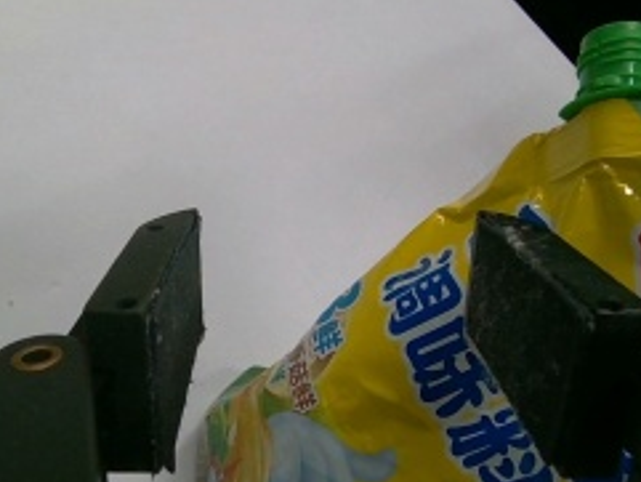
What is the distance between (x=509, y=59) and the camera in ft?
1.657

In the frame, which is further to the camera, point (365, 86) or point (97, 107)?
point (365, 86)

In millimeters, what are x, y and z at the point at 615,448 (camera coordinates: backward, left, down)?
(-79, -39, 28)

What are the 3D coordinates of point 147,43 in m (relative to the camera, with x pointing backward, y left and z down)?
(-0.307, 0.094, -0.107)

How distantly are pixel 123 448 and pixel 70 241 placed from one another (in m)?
0.175

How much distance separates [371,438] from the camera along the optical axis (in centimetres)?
14.6

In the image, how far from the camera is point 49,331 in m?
0.209

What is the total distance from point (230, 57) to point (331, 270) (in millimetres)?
142

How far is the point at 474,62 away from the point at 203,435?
377mm

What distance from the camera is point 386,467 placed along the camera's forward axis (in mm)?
144

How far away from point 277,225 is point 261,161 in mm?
39

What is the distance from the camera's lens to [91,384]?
0.066 metres

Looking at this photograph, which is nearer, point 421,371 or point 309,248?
point 421,371

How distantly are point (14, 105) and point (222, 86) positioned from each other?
0.112 m

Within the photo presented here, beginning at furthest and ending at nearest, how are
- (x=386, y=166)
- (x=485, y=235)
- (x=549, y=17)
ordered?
(x=549, y=17)
(x=386, y=166)
(x=485, y=235)

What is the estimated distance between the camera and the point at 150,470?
77 millimetres

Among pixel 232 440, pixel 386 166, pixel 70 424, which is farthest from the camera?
pixel 386 166

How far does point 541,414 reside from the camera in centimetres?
8.3

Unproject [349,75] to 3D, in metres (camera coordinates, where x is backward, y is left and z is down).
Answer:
(-0.383, -0.018, -0.109)

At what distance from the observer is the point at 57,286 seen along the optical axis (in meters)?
0.219

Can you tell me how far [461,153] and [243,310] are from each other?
0.215 meters

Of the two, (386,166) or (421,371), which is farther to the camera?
(386,166)

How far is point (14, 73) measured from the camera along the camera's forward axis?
0.841 ft
